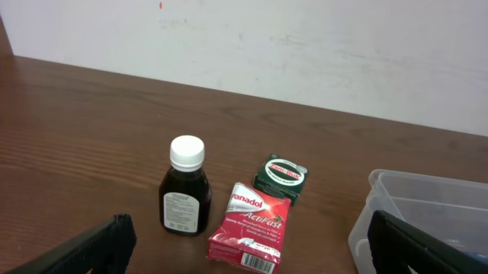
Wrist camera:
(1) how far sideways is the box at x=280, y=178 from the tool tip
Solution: 46 millimetres right.
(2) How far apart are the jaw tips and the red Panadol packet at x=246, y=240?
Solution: About 155 millimetres.
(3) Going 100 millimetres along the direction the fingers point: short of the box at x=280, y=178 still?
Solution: Yes.
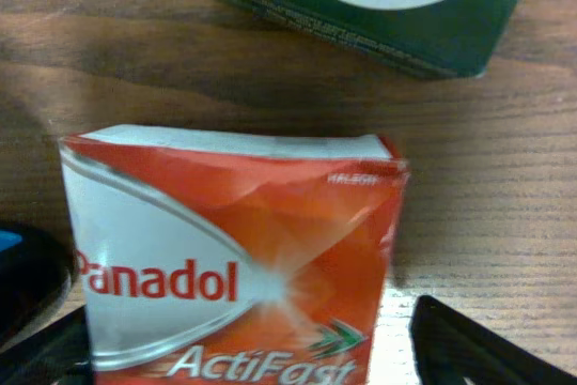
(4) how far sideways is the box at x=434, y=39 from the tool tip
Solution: 35 millimetres right.
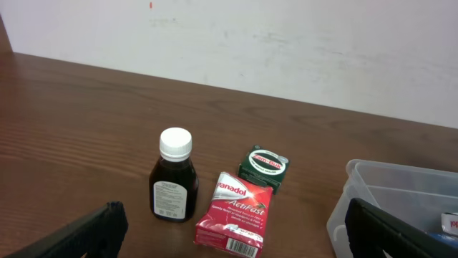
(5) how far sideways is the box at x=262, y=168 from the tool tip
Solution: 46 millimetres right.
